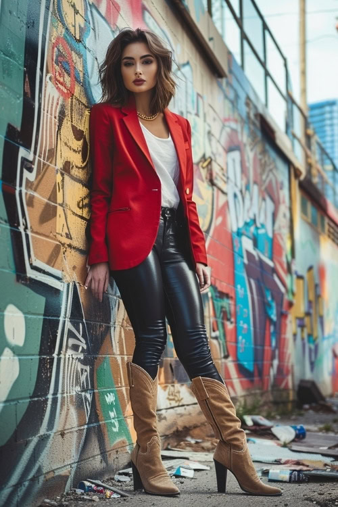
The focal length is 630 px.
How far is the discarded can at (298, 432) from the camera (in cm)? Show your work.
Edges: (292, 428), (305, 428)
Real size ≈ 10.4 cm
Size in the image = 305 - 292 = 13 px
Distance from the camera = focal length * real size / size in the image = 630 * 10.4 / 13 = 504.0 cm
